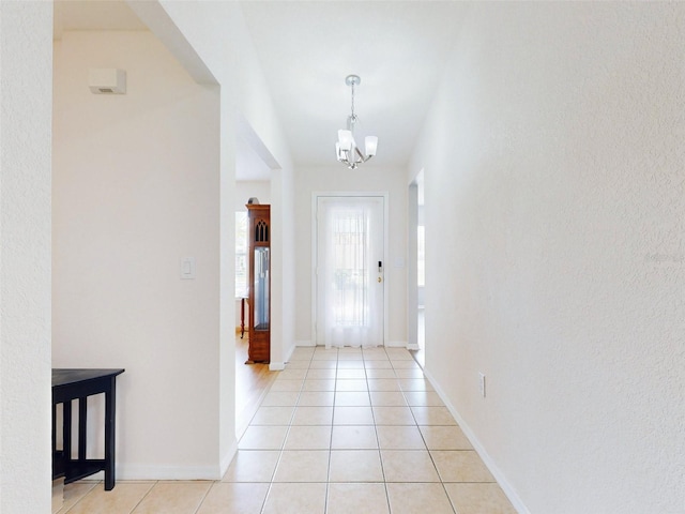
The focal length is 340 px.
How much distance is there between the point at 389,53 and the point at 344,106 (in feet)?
2.68

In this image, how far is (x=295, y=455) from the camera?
2033 millimetres

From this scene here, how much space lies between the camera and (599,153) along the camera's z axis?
1.03 meters

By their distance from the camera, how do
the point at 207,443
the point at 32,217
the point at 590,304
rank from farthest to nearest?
the point at 207,443 > the point at 590,304 > the point at 32,217

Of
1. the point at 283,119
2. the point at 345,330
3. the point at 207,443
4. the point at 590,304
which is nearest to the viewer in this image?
the point at 590,304

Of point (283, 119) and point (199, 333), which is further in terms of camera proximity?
point (283, 119)

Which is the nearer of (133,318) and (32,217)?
(32,217)

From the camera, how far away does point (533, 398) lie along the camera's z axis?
4.64ft

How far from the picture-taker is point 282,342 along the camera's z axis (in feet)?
12.2

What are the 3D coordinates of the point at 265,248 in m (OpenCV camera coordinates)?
(-0.93, -0.10, 4.14)

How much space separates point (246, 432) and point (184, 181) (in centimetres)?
168

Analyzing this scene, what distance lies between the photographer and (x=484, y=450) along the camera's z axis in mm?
1938

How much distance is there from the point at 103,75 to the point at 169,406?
1.79m

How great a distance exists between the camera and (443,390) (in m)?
2.83

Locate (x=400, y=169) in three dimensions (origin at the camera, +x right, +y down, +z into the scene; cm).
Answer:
(82, -122, 477)

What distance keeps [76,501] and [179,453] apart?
47 cm

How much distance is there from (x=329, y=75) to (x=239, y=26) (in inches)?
32.7

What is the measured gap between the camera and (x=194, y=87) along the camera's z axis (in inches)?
72.2

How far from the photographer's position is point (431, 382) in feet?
10.5

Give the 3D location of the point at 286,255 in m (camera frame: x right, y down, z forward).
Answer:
(-0.66, -0.02, 3.98)

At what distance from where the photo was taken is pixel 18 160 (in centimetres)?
70

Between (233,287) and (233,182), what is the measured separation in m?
0.65

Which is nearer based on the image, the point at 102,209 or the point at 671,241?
the point at 671,241
